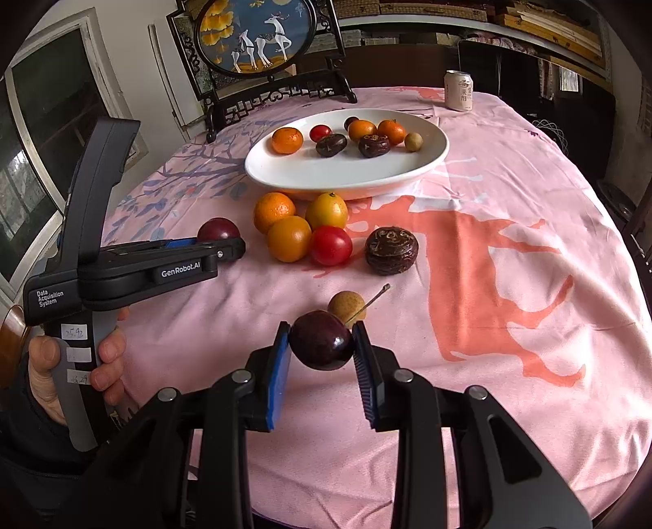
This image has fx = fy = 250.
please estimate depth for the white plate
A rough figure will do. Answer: 0.29 metres
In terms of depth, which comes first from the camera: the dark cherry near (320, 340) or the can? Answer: the dark cherry
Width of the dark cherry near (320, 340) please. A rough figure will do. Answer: 0.03 metres
